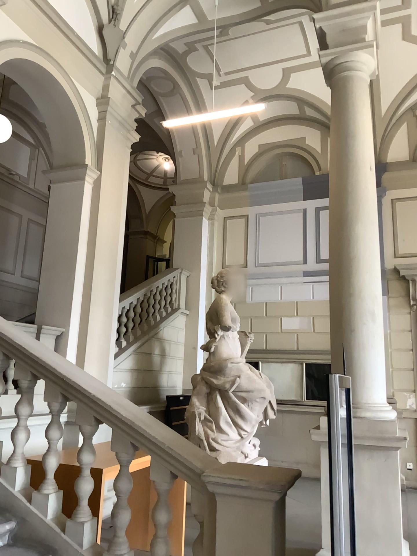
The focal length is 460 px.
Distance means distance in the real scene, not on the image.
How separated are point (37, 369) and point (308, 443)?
2.88 m

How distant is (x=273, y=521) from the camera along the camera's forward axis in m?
2.36

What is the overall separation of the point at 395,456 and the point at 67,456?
2.96 metres

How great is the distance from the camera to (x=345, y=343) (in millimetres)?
4840

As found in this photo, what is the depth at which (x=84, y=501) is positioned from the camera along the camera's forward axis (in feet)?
9.78

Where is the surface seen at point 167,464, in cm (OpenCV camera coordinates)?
(-23, 108, 261)

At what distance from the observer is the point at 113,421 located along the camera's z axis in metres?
2.78

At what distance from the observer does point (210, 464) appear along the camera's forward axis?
241 cm

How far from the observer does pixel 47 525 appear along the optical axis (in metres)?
2.93

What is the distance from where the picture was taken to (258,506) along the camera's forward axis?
7.60ft

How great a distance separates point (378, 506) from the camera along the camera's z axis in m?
4.22

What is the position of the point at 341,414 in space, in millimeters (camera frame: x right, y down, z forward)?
(802, 858, 2789)

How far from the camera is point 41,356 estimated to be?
308 cm

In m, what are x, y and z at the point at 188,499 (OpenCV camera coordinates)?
(-0.10, 1.26, 2.56)
